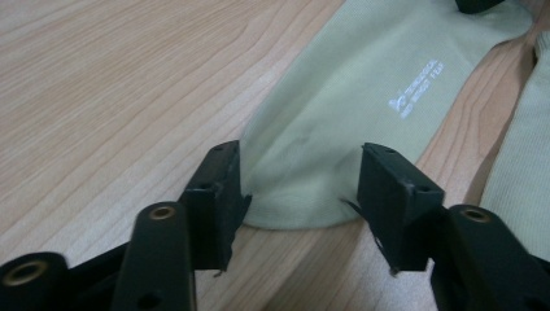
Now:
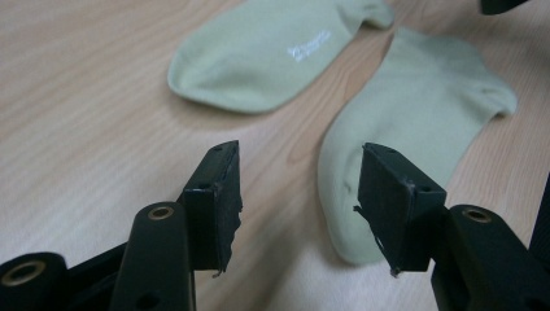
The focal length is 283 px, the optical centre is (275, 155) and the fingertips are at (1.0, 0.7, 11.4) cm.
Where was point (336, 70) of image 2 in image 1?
[459, 110]
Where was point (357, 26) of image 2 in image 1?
[482, 52]
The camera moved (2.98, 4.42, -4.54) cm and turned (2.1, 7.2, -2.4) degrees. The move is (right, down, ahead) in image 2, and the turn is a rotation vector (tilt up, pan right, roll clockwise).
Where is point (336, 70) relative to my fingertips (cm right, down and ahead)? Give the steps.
Same point in image 1: (459, 110)
Lens distortion: small
Corrected for the turn = (459, 110) rotated by (-2.1, -7.2, 2.4) degrees = (413, 130)
Parallax in x = 413 - 336 = 77 px
Pixels from centre = 413 - 275 = 138 px
Depth = (focal length * move right - pixels from centre * move ahead) / parallax = (283 * 2.98 - 138 * (-4.54)) / 77 = (843.34 - (-626.52)) / 77 = 1469.86 / 77 = 19.1 cm
Right of the camera = (x - centre x) * depth / focal length = (336 - 275) * 19.1 / 283 = 4.1 cm
Down from the camera = (y - centre y) * depth / focal length = (70 - 155) * 19.1 / 283 = -5.7 cm
Offset = (right, down, depth) - fingertips = (4.1, -5.7, 19.1) - (1.0, 0.7, 11.4) = (3.1, -6.4, 7.7) cm
Would closing now pinch that exact spot? no
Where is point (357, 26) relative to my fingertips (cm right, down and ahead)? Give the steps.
Same point in image 1: (482, 52)
Lens distortion: small
Corrected for the turn = (482, 52) rotated by (-2.1, -7.2, 2.4) degrees = (433, 78)
Parallax in x = 433 - 357 = 76 px
Pixels from centre = 433 - 275 = 158 px
Depth = (focal length * move right - pixels from centre * move ahead) / parallax = (283 * 2.98 - 158 * (-4.54)) / 76 = (843.34 - (-717.32)) / 76 = 1560.66 / 76 = 20.5 cm
Right of the camera ~ 6.0 cm
Down from the camera ~ -9.5 cm
Offset = (right, down, depth) - fingertips = (6.0, -9.5, 20.5) - (1.0, 0.7, 11.4) = (5.0, -10.2, 9.1) cm
Would closing now pinch that exact spot? no
